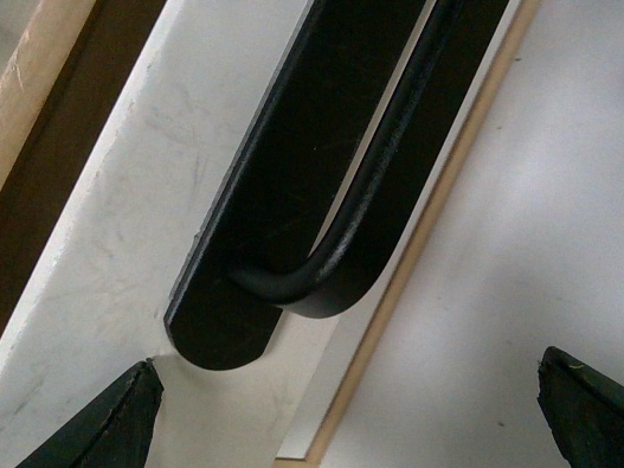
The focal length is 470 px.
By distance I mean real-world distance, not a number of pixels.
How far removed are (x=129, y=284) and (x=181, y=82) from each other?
0.132 feet

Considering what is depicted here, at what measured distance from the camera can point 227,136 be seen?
0.095 metres

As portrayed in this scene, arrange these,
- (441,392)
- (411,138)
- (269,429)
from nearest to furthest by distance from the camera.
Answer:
1. (411,138)
2. (269,429)
3. (441,392)

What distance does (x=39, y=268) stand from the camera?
0.085 metres

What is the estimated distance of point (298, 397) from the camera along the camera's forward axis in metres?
0.121

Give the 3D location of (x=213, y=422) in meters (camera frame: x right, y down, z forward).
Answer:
(-0.023, 0.044, 0.108)

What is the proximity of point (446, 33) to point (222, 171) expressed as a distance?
4.8 cm

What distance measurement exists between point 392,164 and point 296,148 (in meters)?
0.026

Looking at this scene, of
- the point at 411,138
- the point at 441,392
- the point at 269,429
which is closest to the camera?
the point at 411,138

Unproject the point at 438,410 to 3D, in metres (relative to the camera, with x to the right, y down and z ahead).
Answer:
(0.060, 0.084, 0.224)

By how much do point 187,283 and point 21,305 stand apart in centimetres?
3.0

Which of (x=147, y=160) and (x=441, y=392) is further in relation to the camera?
(x=441, y=392)

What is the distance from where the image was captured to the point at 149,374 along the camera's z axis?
91 millimetres

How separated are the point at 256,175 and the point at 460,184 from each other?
0.643ft

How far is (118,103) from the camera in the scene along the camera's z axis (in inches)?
3.36

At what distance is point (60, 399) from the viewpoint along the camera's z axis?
0.088 meters

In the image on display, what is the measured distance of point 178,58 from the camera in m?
0.088

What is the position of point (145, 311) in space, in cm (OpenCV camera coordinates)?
(-3.4, 1.5, 9.3)

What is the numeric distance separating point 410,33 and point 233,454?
0.105 metres

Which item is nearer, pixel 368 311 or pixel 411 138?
pixel 411 138

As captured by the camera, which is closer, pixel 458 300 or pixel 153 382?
pixel 153 382

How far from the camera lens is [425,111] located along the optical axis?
0.079 meters

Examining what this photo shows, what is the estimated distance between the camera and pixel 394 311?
260mm
